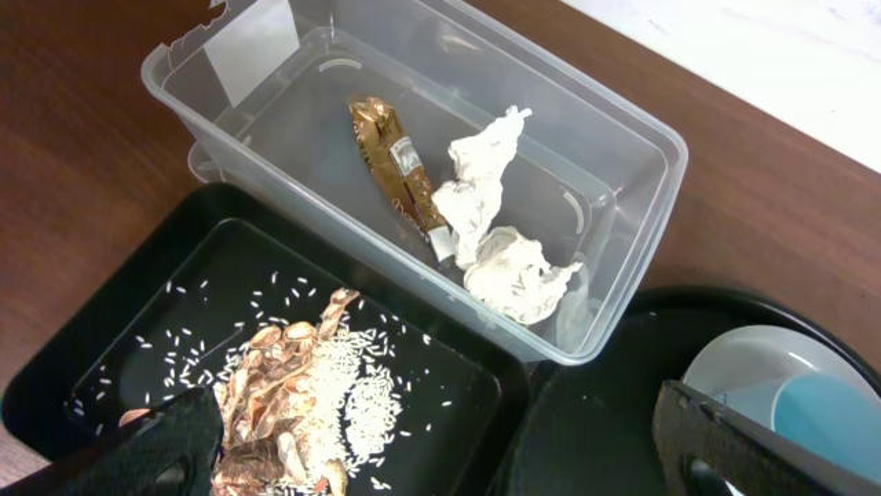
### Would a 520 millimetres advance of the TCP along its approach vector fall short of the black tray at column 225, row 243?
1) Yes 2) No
2

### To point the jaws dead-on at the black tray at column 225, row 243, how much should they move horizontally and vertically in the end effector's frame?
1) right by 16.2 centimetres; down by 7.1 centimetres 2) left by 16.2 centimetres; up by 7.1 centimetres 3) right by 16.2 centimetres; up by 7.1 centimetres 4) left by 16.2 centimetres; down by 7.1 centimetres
4

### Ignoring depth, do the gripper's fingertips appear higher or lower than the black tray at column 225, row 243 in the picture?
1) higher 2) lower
2

